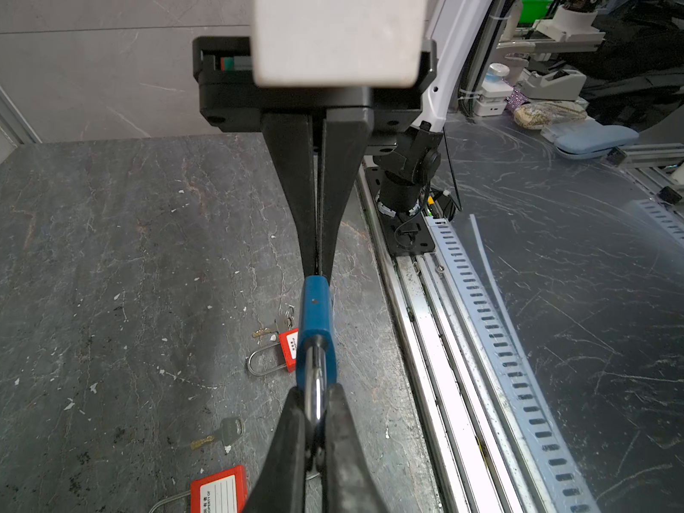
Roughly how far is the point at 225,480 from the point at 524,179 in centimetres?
63.3

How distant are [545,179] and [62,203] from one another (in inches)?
34.86

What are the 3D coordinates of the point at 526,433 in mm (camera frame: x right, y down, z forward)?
(184, 167, 318)

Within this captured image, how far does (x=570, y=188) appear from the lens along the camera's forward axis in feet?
1.840

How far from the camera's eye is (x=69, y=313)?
34.9cm

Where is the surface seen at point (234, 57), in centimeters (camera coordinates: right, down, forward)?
(-4.4, -7.5, 10.8)

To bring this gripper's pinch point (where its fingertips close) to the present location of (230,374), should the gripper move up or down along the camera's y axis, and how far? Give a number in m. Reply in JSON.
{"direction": "down", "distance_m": 0.079}

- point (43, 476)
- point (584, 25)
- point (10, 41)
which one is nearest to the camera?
point (43, 476)

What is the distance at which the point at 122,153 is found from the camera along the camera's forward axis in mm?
557

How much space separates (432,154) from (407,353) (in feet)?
0.787

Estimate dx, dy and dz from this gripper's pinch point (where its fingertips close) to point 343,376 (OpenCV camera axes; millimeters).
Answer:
(10, 80, 239)

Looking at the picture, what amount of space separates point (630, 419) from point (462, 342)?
16.7cm

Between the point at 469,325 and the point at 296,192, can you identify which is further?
the point at 469,325

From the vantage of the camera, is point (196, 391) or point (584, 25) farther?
point (584, 25)

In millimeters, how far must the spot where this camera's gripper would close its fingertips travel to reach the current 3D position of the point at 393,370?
268

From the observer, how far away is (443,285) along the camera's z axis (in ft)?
1.373

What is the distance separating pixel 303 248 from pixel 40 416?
14.73 inches

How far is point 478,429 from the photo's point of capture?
0.320m

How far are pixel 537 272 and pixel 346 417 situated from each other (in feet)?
1.490

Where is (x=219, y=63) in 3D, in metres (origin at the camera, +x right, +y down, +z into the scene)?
(-0.049, -0.072, 0.108)

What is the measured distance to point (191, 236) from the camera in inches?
17.32

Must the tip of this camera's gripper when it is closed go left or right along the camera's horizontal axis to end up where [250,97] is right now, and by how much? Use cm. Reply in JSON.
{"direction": "left", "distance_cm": 2.7}

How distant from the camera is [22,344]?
32.1 centimetres

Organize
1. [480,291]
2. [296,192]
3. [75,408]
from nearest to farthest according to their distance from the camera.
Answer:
1. [296,192]
2. [75,408]
3. [480,291]

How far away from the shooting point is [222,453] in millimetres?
283

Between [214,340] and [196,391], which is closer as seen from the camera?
[196,391]

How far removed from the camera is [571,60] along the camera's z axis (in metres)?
1.103
